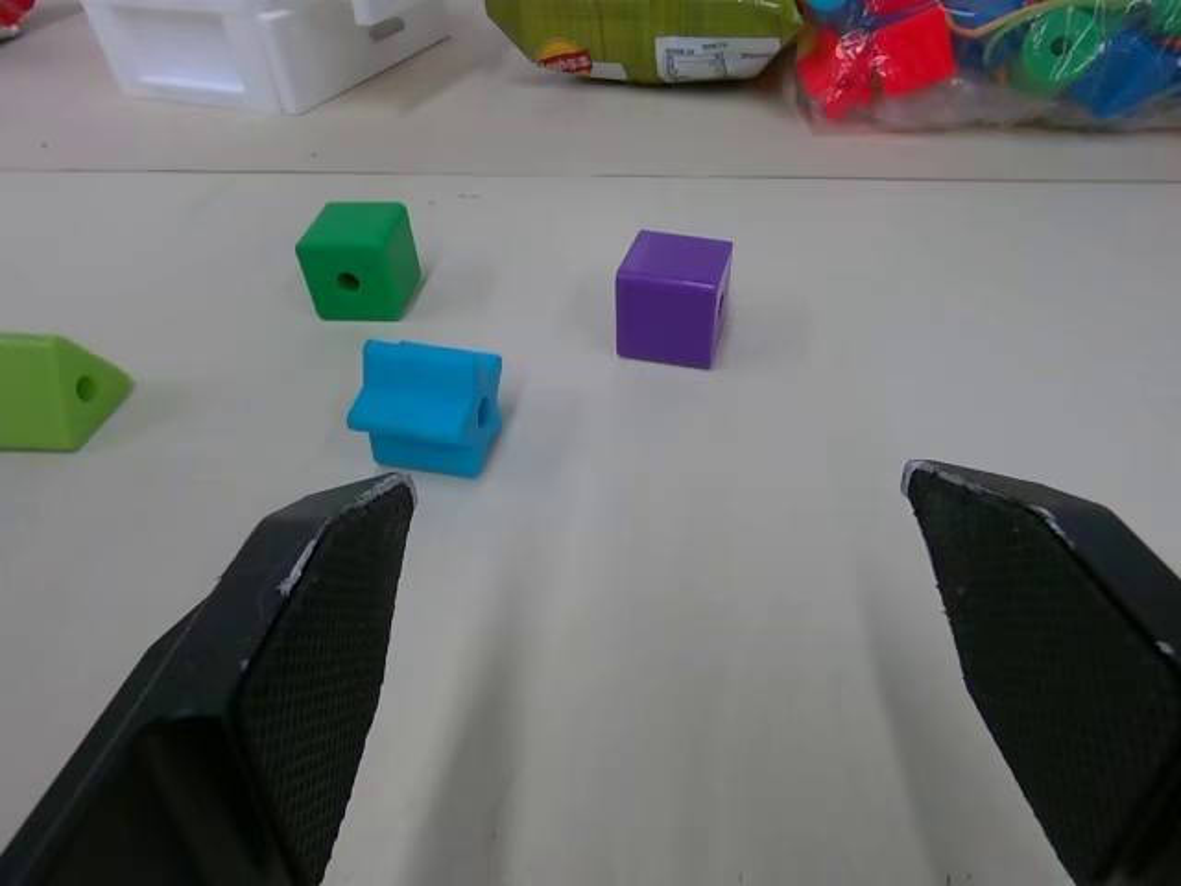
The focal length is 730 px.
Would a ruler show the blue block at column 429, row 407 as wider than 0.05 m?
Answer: No
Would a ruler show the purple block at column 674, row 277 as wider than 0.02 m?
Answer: Yes
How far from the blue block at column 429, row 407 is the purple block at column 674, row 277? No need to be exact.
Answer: 8 cm
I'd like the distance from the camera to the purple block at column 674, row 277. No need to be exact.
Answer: 20 cm
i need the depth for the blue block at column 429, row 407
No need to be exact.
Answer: 17 cm
